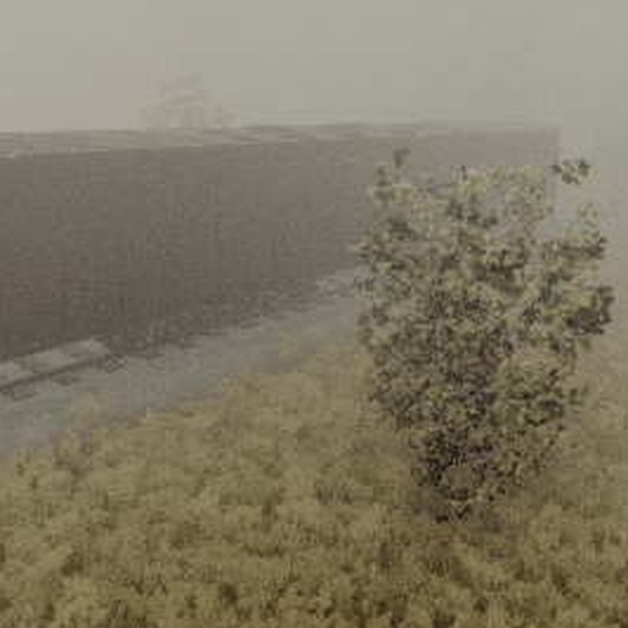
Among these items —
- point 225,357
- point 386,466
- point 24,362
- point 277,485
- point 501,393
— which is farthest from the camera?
point 225,357

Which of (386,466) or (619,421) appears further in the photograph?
(619,421)

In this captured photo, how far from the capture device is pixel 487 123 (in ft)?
91.1

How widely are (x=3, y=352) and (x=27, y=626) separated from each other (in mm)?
5377

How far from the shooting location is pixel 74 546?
1143 centimetres

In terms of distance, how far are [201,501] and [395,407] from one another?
131 inches

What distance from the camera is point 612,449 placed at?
47.2ft

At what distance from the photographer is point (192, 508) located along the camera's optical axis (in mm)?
12167

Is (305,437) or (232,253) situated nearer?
(305,437)

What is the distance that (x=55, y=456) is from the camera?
13.8m

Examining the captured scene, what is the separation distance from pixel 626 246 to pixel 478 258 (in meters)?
25.2

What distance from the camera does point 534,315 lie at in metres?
11.9

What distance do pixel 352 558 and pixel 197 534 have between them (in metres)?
2.45

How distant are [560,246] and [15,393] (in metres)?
10.7

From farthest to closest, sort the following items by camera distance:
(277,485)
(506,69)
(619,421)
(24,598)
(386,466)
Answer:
(506,69) > (619,421) > (386,466) > (277,485) > (24,598)

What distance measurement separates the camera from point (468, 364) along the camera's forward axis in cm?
1179

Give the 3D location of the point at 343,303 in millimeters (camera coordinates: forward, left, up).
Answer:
(22092, -863, 429)

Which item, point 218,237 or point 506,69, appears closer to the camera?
point 218,237

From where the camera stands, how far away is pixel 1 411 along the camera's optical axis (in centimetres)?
1454

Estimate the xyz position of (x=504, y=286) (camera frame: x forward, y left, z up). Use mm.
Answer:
(10696, -2682, 438)

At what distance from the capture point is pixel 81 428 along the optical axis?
1443 cm
